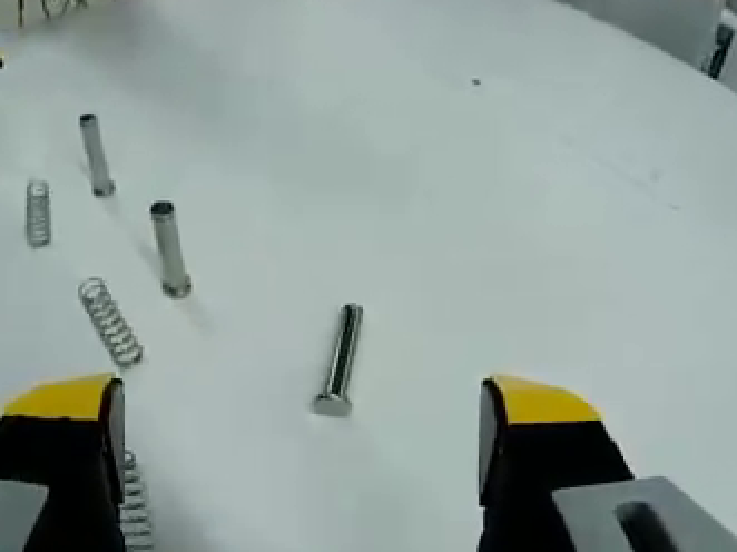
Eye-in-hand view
(1) Let me know the depth of the spot at pixel (406, 183).
Solution: 331 millimetres
(2) What's the distance between the spot at pixel (379, 119) and the spot at pixel (406, 183)?
Solution: 91 millimetres
(3) Is the spot at pixel (457, 76) nearer to the camera than the spot at pixel (686, 107), or the other way round?
Solution: The spot at pixel (457, 76)
(4) Which is closer to where the photo was taken from, the spot at pixel (239, 328) or the spot at pixel (477, 81)?
Solution: The spot at pixel (239, 328)
